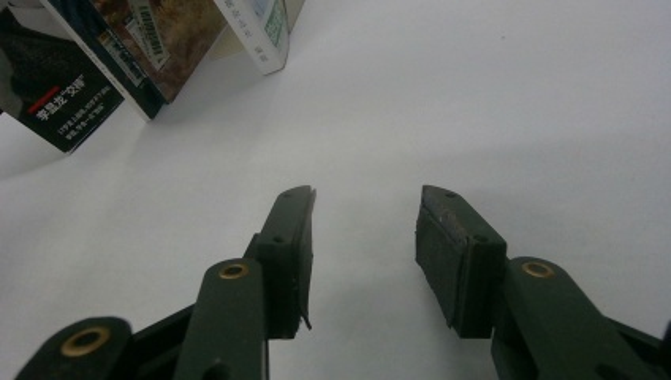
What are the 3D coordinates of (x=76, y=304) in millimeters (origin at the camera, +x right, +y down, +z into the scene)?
(-134, 59, 177)

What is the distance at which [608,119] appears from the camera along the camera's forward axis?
0.400ft

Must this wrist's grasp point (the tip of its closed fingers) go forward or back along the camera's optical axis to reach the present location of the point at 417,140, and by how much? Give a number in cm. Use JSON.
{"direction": "forward", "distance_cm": 3.9}

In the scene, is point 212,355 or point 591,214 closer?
point 212,355

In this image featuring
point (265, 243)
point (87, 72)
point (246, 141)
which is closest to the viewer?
point (265, 243)

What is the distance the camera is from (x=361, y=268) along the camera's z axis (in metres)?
0.126

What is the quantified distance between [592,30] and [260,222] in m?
0.169

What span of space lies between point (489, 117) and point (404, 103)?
41 millimetres

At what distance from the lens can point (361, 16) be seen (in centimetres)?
23.5

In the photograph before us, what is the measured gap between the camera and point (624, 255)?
0.318 feet

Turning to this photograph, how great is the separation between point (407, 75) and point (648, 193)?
113mm

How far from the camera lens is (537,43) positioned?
156 mm

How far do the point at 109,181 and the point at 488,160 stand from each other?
243 millimetres

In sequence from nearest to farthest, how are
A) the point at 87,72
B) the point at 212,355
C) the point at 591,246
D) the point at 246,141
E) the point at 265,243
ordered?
1. the point at 212,355
2. the point at 265,243
3. the point at 591,246
4. the point at 246,141
5. the point at 87,72

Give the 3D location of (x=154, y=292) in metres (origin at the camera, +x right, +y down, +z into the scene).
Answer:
(-0.085, 0.048, 0.161)

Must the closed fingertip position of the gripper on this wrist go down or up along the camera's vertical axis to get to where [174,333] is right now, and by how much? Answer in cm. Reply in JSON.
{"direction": "down", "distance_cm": 2.0}

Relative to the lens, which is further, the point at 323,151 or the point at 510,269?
the point at 323,151

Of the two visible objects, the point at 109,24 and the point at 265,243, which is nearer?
the point at 265,243

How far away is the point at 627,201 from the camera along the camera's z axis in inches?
4.11

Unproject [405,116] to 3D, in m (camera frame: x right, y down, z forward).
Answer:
(0.033, -0.035, 0.163)

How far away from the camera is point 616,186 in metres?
0.108

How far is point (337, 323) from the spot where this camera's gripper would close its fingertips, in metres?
0.040

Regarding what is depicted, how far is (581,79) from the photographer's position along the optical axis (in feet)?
0.445

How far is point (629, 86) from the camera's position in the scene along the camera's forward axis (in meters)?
0.126

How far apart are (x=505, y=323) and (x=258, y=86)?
21.2cm

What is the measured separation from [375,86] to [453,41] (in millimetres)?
47

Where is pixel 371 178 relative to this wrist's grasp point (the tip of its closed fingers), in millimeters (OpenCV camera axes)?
(7, -12, 37)
